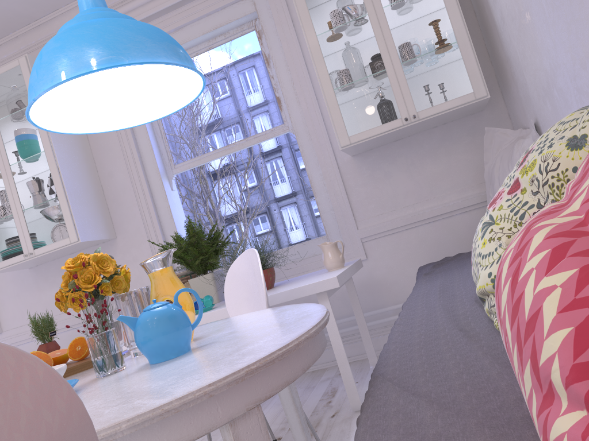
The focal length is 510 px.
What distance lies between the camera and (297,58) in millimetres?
3281

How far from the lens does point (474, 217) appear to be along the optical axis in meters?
3.03

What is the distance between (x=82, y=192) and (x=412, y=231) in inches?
87.4

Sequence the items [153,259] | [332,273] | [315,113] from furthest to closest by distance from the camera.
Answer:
1. [315,113]
2. [332,273]
3. [153,259]

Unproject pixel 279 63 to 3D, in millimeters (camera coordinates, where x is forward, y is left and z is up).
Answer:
(3359, 97, 1036)

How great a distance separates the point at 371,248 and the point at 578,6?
195 cm

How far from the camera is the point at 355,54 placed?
2796mm

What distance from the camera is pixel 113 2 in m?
3.63

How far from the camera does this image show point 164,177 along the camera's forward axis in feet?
12.0

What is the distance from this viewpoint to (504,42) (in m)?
2.50

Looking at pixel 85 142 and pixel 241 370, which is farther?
pixel 85 142

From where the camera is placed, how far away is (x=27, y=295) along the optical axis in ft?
12.9

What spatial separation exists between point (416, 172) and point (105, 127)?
6.22 feet

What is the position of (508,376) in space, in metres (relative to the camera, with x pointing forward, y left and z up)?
(0.85, -0.36, -0.26)

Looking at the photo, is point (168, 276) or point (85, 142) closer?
point (168, 276)

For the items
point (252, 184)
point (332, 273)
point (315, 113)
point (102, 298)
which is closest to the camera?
point (102, 298)

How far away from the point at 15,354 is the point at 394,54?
2617 mm

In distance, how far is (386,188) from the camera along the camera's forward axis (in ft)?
10.4

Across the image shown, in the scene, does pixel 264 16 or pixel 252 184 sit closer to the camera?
pixel 264 16

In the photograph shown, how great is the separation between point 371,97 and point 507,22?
0.75m

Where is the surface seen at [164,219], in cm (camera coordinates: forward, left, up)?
(363, 92, 1)

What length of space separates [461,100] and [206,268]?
5.44 feet

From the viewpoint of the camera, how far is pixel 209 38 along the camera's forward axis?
11.7 ft
